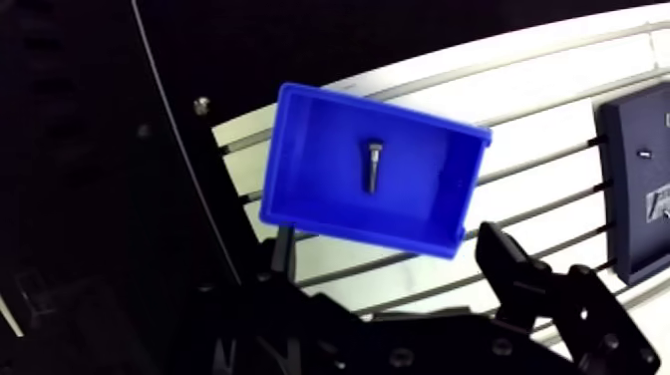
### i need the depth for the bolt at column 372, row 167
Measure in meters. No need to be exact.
It's roughly 0.33 m from the lens.

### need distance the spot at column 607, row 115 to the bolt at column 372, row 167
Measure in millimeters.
About 245 mm apart.

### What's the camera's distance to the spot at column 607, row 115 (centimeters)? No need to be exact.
About 29 cm from the camera.

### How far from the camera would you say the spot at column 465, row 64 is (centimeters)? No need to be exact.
Approximately 31 cm.

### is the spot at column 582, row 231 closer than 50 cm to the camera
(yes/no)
Yes

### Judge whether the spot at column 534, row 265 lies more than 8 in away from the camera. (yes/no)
No

